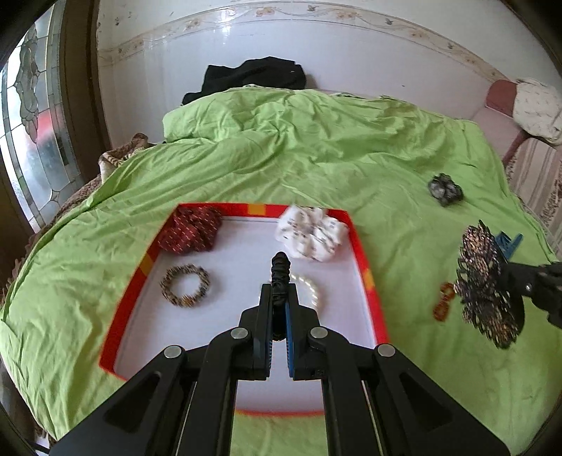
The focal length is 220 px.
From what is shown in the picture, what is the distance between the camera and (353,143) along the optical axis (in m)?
0.481

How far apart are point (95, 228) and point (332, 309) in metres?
0.395

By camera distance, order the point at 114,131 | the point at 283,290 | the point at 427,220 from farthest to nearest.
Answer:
1. the point at 114,131
2. the point at 427,220
3. the point at 283,290

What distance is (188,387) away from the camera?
0.200 ft

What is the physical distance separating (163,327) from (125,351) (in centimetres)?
5.3

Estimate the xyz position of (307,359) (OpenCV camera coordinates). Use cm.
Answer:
(1.1, 4.6, 7.0)

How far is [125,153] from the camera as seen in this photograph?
545 mm

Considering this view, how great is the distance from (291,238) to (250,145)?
30.8 centimetres

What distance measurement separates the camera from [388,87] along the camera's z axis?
2.040 feet

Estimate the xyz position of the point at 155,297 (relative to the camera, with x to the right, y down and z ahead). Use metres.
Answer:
(-0.141, 0.072, 0.210)

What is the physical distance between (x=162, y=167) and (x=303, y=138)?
35.1cm

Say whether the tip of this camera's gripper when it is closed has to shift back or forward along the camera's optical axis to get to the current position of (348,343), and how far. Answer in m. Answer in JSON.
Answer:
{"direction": "back", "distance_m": 0.058}

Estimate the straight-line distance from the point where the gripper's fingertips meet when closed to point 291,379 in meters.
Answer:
0.098

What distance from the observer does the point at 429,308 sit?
211 millimetres

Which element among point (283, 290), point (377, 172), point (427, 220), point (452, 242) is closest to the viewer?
point (283, 290)

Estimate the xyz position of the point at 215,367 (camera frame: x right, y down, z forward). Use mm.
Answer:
(-21, 44, 60)

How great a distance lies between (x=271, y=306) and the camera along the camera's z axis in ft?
0.328

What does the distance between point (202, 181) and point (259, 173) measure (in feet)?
0.401

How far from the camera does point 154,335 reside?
177 millimetres

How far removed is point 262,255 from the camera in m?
0.272

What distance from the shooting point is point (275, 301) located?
0.107 meters

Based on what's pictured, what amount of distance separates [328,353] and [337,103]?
574 millimetres

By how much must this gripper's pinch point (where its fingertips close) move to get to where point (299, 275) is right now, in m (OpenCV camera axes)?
(0.023, 0.011, 0.113)

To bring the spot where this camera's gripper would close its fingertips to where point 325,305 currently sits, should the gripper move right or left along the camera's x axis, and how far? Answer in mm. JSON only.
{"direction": "right", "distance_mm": 49}

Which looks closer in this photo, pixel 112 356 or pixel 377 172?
pixel 112 356

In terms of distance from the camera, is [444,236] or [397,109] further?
[397,109]

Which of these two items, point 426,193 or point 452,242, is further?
point 426,193
